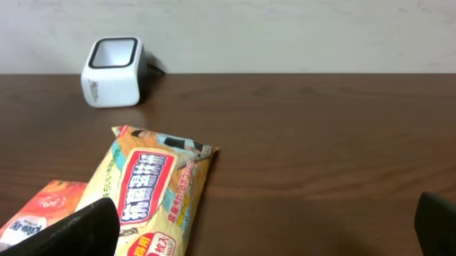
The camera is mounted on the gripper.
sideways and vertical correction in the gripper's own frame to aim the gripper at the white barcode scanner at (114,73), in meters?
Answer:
0.237 meters to the left, 0.056 meters down.
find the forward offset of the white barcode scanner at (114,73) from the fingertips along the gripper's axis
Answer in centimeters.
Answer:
37.4 centimeters.
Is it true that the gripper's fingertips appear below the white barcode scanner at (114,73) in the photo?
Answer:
Yes.
